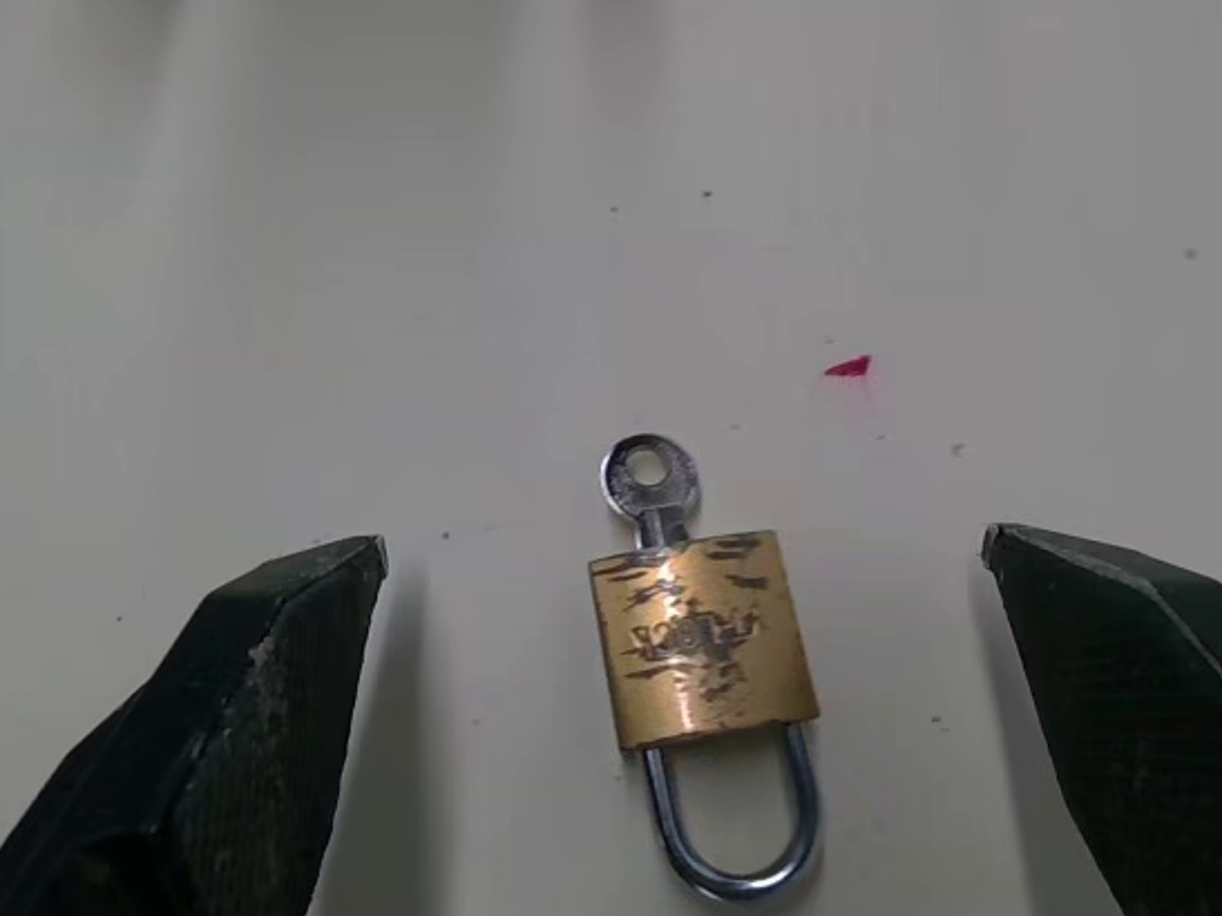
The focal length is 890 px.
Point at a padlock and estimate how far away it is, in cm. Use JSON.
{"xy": [702, 644], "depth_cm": 10.1}
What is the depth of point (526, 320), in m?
0.130
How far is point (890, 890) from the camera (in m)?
0.098
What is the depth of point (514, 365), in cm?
12.7
